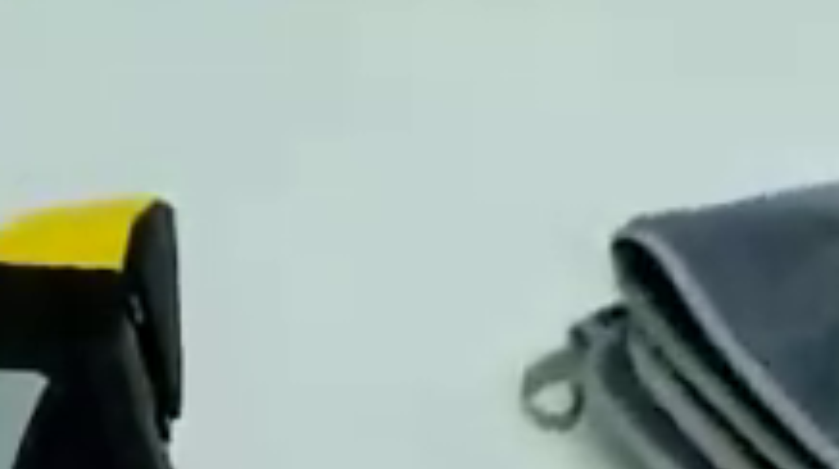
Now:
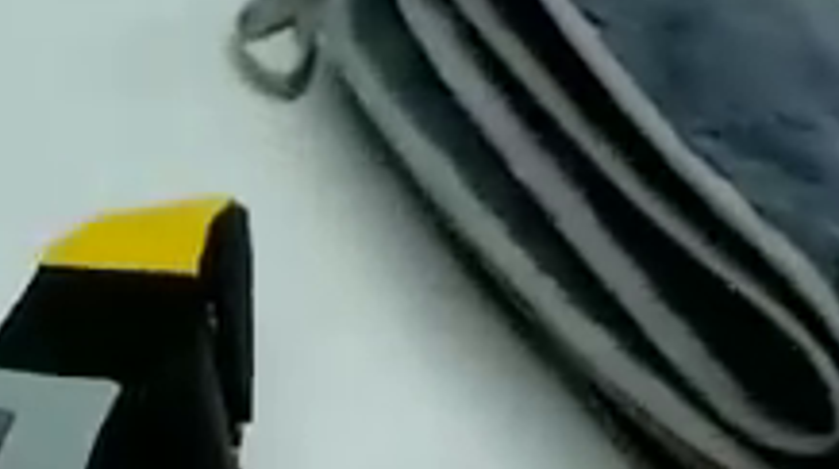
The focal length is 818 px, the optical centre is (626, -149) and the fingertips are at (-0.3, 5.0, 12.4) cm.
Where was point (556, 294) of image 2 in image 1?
out of view
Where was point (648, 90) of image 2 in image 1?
[801, 403]
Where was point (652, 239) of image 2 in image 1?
out of view
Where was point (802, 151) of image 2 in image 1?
out of view
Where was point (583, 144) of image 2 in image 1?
[760, 447]
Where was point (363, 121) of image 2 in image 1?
[620, 445]
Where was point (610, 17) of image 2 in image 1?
[774, 355]
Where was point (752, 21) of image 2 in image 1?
out of view
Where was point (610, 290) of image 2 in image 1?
out of view
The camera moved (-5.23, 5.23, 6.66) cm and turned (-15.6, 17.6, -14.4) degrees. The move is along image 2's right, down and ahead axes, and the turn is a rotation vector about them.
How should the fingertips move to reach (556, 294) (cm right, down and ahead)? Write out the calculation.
Same point in image 1: out of view, so can't triangulate
Depth by eye ≈ 13.9 cm
Right of the camera ≈ -1.3 cm
Down from the camera ≈ 8.4 cm
Offset = (right, down, depth) - fingertips = (-1.3, 8.4, 13.9) - (-0.3, 5.0, 12.4) = (-1.0, 3.4, 1.5) cm
Would closing now pinch that exact spot? no
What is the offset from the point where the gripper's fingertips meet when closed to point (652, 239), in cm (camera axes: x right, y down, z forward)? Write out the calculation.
Same point in image 1: out of view, so can't triangulate
Depth by eye ≈ 14.4 cm
Right of the camera ≈ 0.5 cm
Down from the camera ≈ 7.4 cm
Offset = (right, down, depth) - fingertips = (0.5, 7.4, 14.4) - (-0.3, 5.0, 12.4) = (0.8, 2.4, 2.0) cm
Would closing now pinch that exact spot? no
